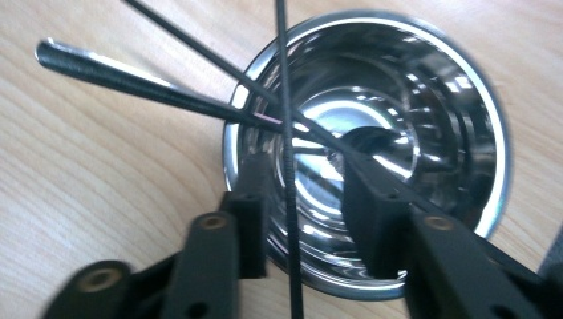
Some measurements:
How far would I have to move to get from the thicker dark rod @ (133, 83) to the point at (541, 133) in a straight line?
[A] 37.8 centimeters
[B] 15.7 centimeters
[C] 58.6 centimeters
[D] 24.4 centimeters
D

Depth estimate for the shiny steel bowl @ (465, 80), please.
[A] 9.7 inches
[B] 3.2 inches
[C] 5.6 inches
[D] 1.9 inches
C

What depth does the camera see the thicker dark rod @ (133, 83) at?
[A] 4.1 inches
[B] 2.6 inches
A

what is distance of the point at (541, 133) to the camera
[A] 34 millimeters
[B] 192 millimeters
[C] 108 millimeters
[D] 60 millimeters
B

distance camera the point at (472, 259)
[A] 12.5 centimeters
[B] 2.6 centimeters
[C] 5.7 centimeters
C

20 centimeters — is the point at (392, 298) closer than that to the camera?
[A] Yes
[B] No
A

